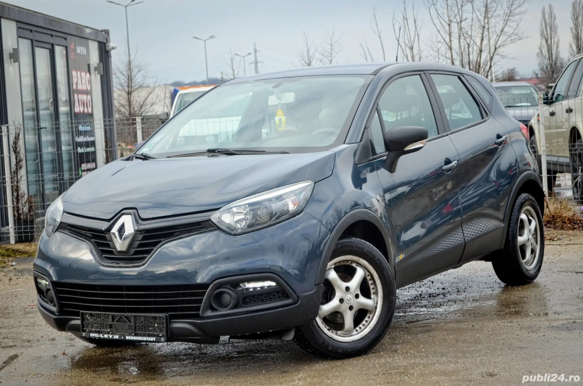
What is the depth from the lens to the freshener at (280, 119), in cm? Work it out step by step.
Edges: (280, 108), (280, 130)
Real size across the line of sight ≈ 13.1 cm
Size in pixels = 130 - 108 = 22 px
Focal length ≈ 1320 px
Depth = focal length × real size / size in pixels = 1320 × 13.1 / 22 = 786.0 cm
